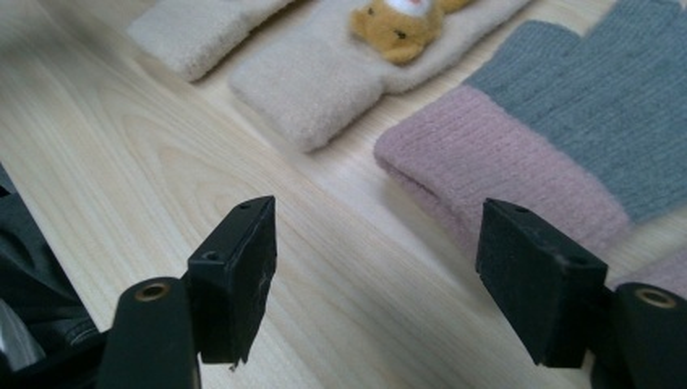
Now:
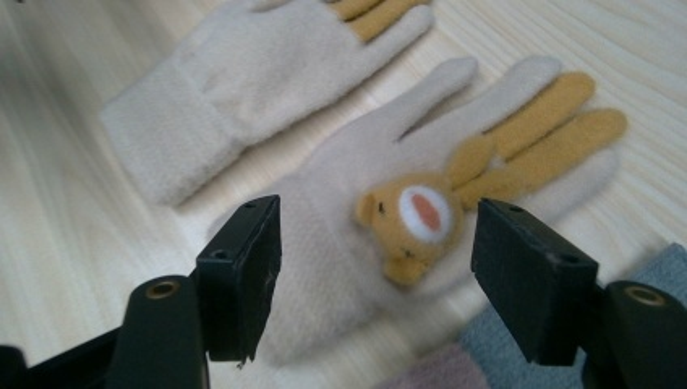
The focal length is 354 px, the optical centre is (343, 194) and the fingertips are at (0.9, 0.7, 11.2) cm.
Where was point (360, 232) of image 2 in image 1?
[358, 45]
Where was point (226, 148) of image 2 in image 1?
[235, 20]
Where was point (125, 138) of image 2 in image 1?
[150, 33]
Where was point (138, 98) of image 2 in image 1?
[158, 10]
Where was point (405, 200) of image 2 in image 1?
out of view
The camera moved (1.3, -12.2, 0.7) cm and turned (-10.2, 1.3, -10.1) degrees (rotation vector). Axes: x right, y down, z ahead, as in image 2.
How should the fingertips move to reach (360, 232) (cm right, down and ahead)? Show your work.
Match in image 1: (358, 45)
Lens distortion: small
With the camera's turn undone = (358, 45) rotated by (10.2, -1.3, 10.1) degrees = (385, -31)
Shift in y = -31 − 232 = -263 px
Pixels from centre = -31 − 194 = -225 px
Depth = (focal length × move down − pixels from centre × move ahead) ÷ shift = (354 × (-12.2) − (-225) × 0.7) ÷ (-263) = (-4318.8 − (-157.5)) ÷ (-263) = -4161.3 ÷ (-263) = 15.8 cm
Right of the camera = (x − centre x) × depth ÷ focal length = (360 − 343) × 15.8 ÷ 354 = 0.8 cm
Down from the camera = (y − centre y) × depth ÷ focal length = (232 − 194) × 15.8 ÷ 354 = 1.7 cm
Offset = (right, down, depth) − fingertips = (0.8, 1.7, 15.8) − (0.9, 0.7, 11.2) = (-0.1, 1.0, 4.6) cm
Would closing now pinch that exact spot? no
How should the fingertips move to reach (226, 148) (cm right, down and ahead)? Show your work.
Match in image 1: (235, 20)
Lens distortion: small
With the camera's turn undone = (235, 20) rotated by (10.2, -1.3, 10.1) degrees = (255, -88)
Shift in y = -88 − 148 = -236 px
Pixels from centre = -88 − 194 = -282 px
Depth = (focal length × move down − pixels from centre × move ahead) ÷ shift = (354 × (-12.2) − (-282) × 0.7) ÷ (-236) = (-4318.8 − (-197.4)) ÷ (-236) = -4121.4 ÷ (-236) = 17.5 cm
Right of the camera = (x − centre x) × depth ÷ focal length = (226 − 343) × 17.5 ÷ 354 = -5.8 cm
Down from the camera = (y − centre y) × depth ÷ focal length = (148 − 194) × 17.5 ÷ 354 = -2.3 cm
Offset = (right, down, depth) − fingertips = (-5.8, -2.3, 17.5) − (0.9, 0.7, 11.2) = (-6.7, -3.0, 6.3) cm
Would closing now pinch that exact spot? no
